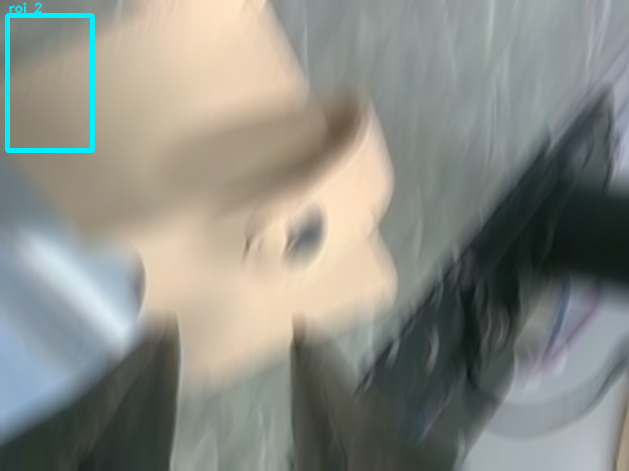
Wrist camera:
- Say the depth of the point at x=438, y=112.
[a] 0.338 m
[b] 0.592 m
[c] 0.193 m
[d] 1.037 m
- a
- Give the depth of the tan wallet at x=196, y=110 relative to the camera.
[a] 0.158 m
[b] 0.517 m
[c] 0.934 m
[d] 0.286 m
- a
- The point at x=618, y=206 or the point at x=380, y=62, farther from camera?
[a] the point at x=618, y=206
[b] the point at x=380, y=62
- a
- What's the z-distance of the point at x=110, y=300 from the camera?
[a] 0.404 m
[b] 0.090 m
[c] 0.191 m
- c
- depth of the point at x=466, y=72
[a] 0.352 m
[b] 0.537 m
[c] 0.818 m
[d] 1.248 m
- a
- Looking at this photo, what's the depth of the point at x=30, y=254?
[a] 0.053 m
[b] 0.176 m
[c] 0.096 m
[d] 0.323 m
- b
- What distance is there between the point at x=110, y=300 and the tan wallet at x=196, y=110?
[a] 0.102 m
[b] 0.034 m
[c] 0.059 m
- c
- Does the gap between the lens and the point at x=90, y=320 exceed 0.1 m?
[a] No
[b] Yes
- b
